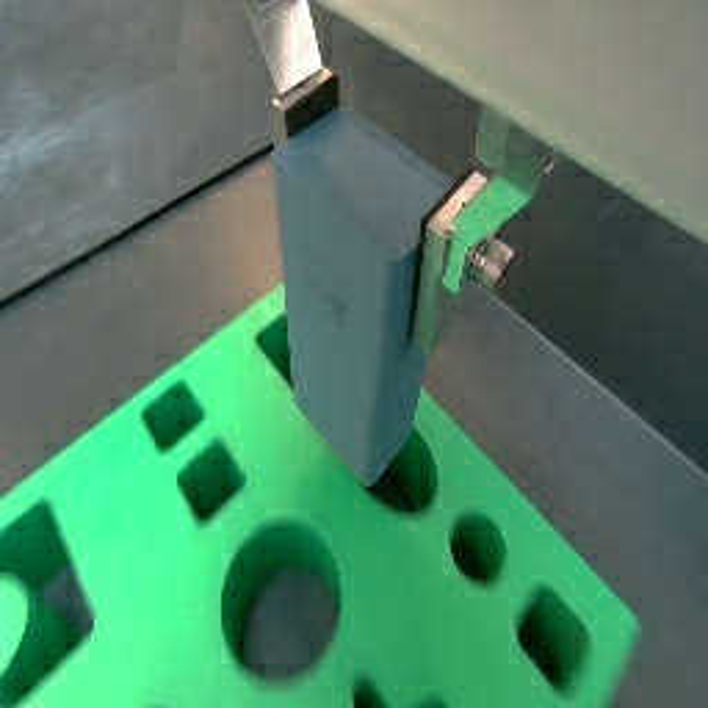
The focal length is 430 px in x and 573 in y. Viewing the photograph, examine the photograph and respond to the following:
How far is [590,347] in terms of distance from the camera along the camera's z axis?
30.9 cm

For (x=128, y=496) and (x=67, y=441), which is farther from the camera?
(x=67, y=441)

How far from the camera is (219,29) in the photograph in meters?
0.430

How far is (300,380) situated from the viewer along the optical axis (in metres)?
0.180

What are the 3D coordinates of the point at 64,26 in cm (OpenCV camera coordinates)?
(-23.7, -20.7, 36.1)

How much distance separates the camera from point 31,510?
0.209 meters

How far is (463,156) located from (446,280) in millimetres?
275

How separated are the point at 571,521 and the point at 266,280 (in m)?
0.256

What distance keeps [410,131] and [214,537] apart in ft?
1.006

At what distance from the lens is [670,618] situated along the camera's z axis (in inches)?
9.32

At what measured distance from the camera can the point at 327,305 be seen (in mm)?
137

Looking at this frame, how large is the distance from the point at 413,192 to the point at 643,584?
0.784ft

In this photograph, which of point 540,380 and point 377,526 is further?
point 540,380

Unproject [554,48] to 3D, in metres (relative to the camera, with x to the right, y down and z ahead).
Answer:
(0.030, -0.033, 0.061)

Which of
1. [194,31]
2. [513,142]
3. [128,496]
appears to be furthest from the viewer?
[194,31]

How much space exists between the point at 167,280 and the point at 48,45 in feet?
0.582

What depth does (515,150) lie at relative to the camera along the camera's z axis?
9.2 centimetres

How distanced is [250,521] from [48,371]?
0.202 m

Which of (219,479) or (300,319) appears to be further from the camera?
(219,479)

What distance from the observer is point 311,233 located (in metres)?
0.126

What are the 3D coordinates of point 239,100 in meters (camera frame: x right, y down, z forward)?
(-0.109, -0.194, 0.439)

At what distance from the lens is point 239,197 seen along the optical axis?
411 millimetres

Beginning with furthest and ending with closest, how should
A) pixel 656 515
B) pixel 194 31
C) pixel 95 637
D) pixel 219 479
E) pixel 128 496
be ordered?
pixel 194 31
pixel 656 515
pixel 219 479
pixel 128 496
pixel 95 637
